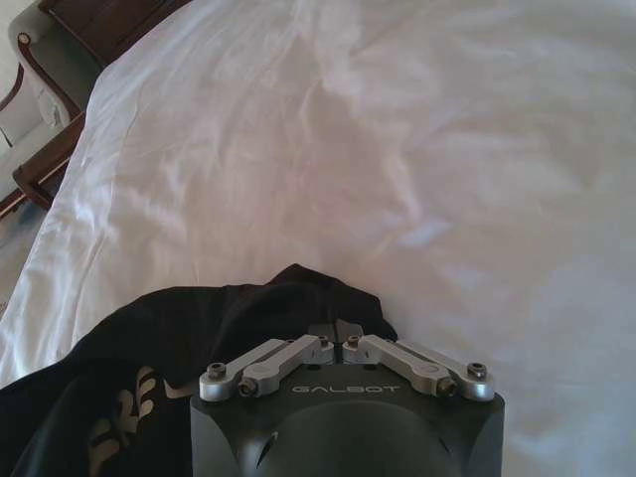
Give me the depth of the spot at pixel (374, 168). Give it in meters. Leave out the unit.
0.355
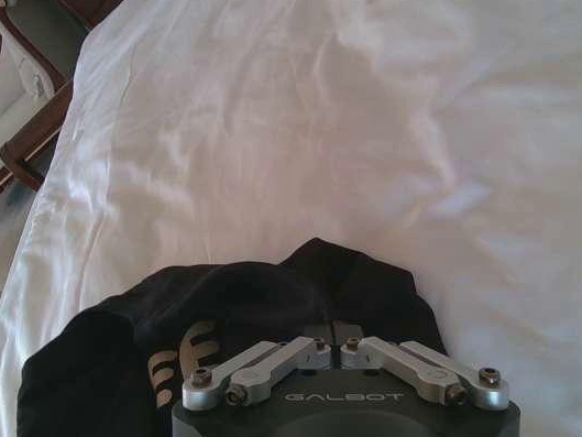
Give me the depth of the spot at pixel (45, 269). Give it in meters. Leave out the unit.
0.651
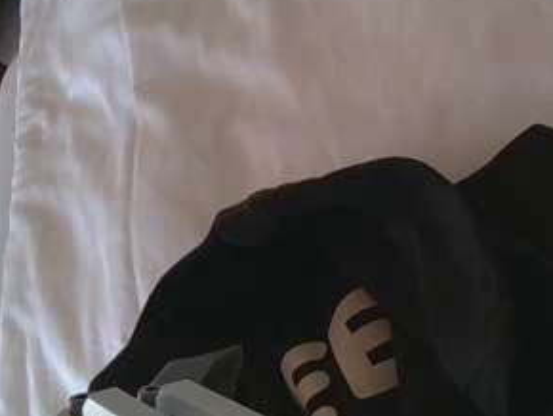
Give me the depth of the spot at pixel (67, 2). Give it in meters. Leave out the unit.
0.871
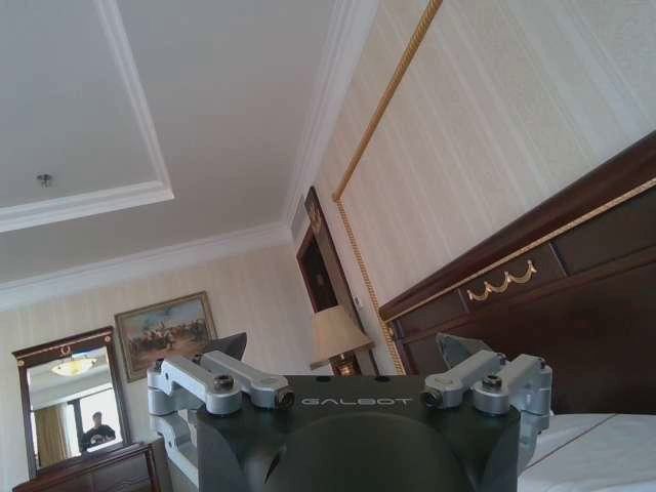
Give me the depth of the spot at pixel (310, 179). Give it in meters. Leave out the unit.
3.099
